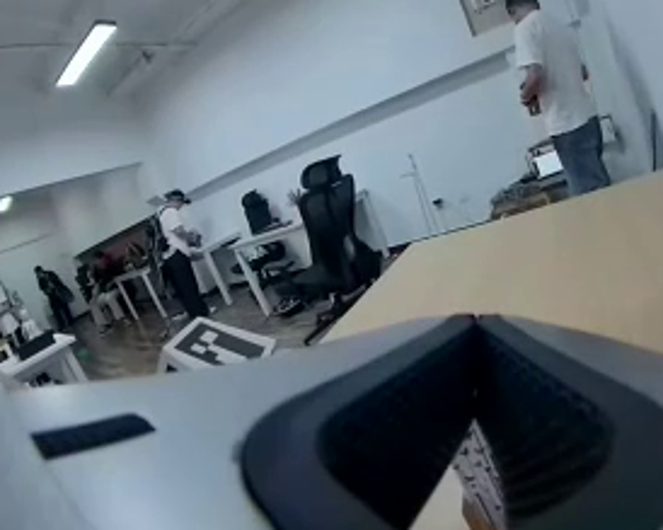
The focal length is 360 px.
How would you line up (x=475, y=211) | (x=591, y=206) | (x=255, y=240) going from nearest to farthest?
(x=591, y=206)
(x=475, y=211)
(x=255, y=240)

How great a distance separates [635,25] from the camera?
3.082 feet

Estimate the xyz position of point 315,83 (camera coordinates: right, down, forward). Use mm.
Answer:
(-230, -1665, 3271)

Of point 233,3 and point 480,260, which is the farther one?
point 233,3

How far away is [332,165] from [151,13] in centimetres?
288.9

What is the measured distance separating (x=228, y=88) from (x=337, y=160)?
8.042 ft

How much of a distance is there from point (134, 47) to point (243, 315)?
314.6cm

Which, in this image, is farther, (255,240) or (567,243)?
(255,240)

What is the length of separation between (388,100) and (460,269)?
262.7 cm

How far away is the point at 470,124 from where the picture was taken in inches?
106.74

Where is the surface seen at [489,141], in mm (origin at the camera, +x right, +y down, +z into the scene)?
(1270, -984, 2694)

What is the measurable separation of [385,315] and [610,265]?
444mm

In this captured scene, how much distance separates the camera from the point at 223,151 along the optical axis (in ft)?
14.285

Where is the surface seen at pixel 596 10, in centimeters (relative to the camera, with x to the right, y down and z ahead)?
(157.8, -154.1, 147.7)

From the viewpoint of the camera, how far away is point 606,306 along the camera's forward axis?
42.2 centimetres

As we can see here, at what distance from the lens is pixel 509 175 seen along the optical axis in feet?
9.016

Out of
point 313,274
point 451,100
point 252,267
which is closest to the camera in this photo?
point 313,274

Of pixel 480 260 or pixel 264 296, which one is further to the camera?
pixel 264 296

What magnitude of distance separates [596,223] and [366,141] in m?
2.912

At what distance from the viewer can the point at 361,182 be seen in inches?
141.00

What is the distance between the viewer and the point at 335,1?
2770 millimetres

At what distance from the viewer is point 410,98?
2886 mm

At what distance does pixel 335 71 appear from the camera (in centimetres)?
310.1
